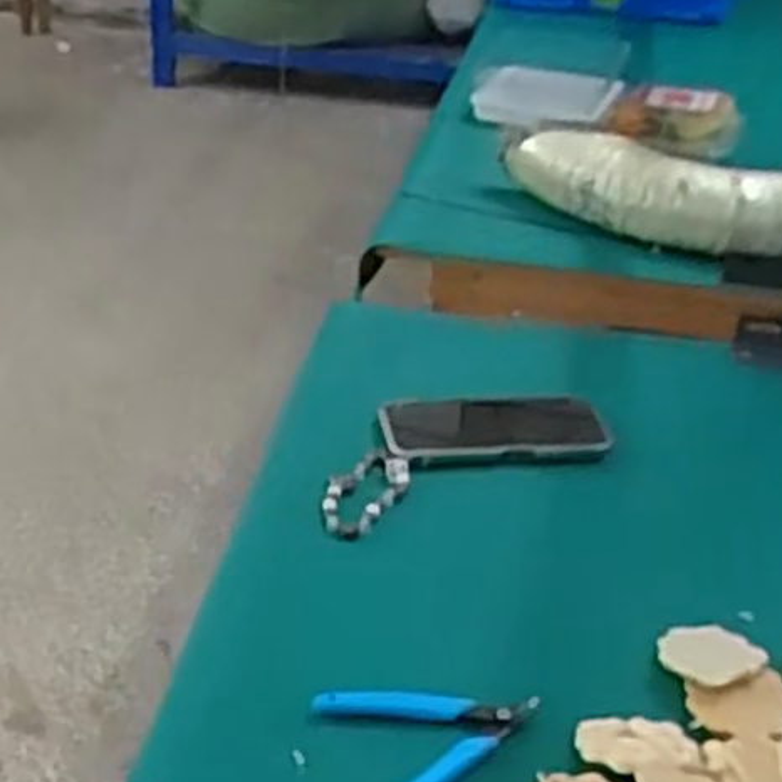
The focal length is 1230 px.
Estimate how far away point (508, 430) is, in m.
0.94
